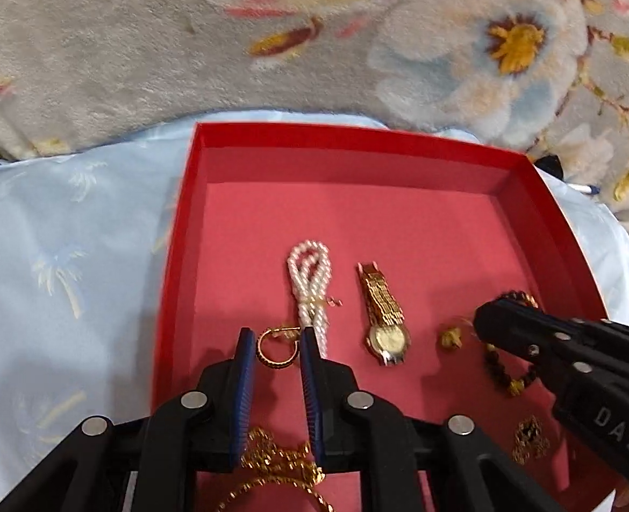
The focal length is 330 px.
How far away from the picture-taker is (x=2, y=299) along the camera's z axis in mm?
133

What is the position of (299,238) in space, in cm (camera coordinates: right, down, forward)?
(-0.9, -1.0, 19.5)

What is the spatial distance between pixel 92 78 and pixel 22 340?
207mm

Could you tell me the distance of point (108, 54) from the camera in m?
0.18

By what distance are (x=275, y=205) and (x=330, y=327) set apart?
85 mm

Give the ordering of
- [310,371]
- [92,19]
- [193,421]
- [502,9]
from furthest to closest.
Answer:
[502,9] → [92,19] → [310,371] → [193,421]

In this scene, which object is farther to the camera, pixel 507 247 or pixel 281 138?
pixel 507 247

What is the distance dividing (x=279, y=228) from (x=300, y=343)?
0.10 metres

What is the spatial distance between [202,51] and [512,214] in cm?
27.2

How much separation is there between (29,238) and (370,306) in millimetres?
225

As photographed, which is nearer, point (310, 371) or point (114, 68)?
point (310, 371)

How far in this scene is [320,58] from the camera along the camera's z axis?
0.23m

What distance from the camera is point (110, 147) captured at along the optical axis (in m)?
0.23

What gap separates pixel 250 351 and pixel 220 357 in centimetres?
5.3

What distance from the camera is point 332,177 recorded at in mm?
218

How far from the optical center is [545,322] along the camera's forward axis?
114mm

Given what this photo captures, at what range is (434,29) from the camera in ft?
0.66

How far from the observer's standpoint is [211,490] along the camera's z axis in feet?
0.37

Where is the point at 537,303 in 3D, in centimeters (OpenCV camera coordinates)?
(16.2, 3.4, 19.7)

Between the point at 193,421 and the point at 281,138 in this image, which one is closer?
the point at 193,421

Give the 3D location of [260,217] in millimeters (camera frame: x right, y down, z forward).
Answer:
(-33, -23, 199)

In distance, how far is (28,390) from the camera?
11.3cm

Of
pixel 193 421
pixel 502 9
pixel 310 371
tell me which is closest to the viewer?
pixel 193 421
